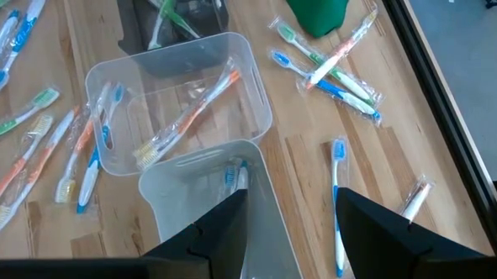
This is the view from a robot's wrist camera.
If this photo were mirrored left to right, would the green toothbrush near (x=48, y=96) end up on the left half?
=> no
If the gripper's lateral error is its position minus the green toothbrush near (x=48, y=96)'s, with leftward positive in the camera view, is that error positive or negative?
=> negative
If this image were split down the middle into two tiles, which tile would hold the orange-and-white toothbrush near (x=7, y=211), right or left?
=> left
